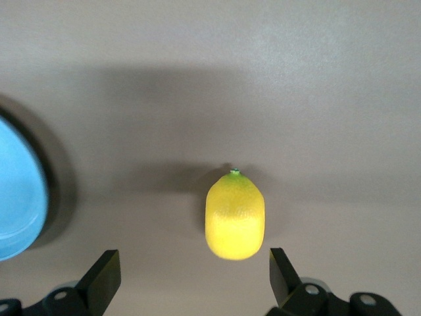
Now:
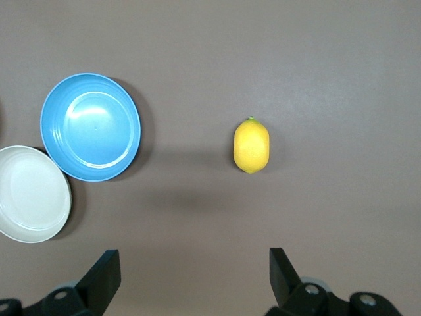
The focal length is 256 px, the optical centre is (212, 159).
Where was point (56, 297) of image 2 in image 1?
on the gripper
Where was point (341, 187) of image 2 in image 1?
[364, 261]
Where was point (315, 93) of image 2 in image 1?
[342, 127]
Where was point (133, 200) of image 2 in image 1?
[58, 274]
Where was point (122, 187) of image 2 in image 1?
[36, 258]
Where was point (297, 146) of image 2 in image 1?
[305, 207]
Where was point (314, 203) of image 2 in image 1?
[322, 280]
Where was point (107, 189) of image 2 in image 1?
[14, 259]
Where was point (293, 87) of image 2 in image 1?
[306, 115]
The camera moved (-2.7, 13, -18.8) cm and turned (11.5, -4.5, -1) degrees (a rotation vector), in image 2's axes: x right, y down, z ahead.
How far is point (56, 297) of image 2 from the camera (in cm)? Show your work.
Match in image 1: it moves with the camera, so can't triangulate
Depth ≈ 10.1 cm
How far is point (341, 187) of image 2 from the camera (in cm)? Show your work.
Match in image 1: (364, 261)
Lens distortion: small
Corrected for the turn = (364, 261) rotated by (-11.5, 4.5, 1) degrees = (410, 338)
Parallax in y = 338 − 187 = 151 px
Pixels from centre = 338 − 159 = 179 px
Depth = (focal length × move down − pixels from centre × move ahead) ÷ parallax = (256 × 13 − 179 × (-18.8)) ÷ 151 = (3328 − (-3365.2)) ÷ 151 = 6693.2 ÷ 151 = 44.3 cm
